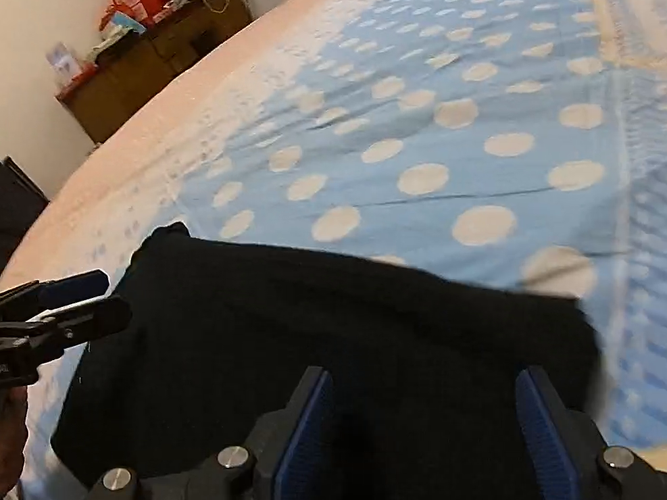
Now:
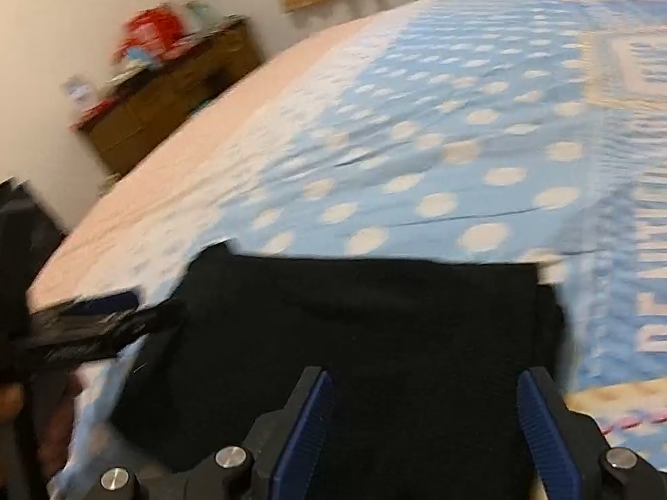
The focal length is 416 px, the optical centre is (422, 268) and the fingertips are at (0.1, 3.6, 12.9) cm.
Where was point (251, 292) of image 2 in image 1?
[210, 286]
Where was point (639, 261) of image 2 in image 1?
out of view
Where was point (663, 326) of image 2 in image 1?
out of view
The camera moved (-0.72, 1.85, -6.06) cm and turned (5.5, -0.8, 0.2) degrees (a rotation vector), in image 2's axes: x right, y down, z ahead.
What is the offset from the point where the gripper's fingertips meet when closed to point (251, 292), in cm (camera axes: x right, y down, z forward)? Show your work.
Same point in image 1: (210, 286)
Lens distortion: too large to triangulate
Depth ≈ 26.5 cm
Right of the camera ≈ -11.6 cm
Down from the camera ≈ 1.6 cm
From the fingertips = (right, down, depth) - fingertips = (-11.6, 1.6, 26.5) - (0.1, 3.6, 12.9) = (-11.7, -2.0, 13.6) cm
If I closed now, would that point be between the fingertips? no
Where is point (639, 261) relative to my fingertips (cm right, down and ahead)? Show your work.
Same point in image 1: out of view, so can't triangulate
Depth ≈ 20.8 cm
Right of the camera ≈ 12.0 cm
Down from the camera ≈ -0.4 cm
From the fingertips = (right, down, depth) - fingertips = (12.0, -0.4, 20.8) - (0.1, 3.6, 12.9) = (11.9, -4.0, 7.9) cm
If I closed now, would that point be between the fingertips? no
